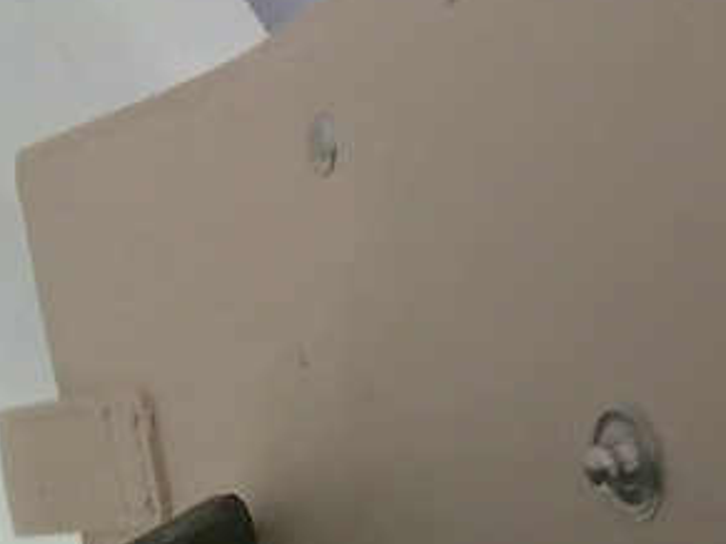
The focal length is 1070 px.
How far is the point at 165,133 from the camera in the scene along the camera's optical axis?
0.540 ft

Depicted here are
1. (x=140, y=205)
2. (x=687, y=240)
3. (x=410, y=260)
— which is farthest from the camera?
(x=140, y=205)

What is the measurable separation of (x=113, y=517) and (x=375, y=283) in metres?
0.09

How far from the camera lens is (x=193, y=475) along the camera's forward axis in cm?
17.2

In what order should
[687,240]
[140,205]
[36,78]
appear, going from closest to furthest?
[687,240]
[140,205]
[36,78]

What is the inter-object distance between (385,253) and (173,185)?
5.4 cm

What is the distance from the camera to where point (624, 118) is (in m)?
0.09

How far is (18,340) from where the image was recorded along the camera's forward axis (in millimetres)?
453

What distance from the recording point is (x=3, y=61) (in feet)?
1.81

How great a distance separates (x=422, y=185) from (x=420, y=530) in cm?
3.9

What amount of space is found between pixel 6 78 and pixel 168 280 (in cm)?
40.6

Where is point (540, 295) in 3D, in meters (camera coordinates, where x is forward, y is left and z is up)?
(0.099, -0.017, -0.002)

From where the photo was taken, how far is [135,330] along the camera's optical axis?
183 mm

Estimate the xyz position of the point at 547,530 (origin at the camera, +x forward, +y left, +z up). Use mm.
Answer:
(102, -18, -25)

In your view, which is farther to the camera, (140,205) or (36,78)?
(36,78)

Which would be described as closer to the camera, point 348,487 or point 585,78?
point 585,78

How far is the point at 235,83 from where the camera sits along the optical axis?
0.479ft

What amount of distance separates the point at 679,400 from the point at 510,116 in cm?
3.1

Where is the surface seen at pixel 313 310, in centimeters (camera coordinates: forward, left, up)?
(13.6, 0.5, -0.5)

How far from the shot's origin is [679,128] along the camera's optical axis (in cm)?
8.2

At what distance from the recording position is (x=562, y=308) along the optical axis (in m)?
0.10
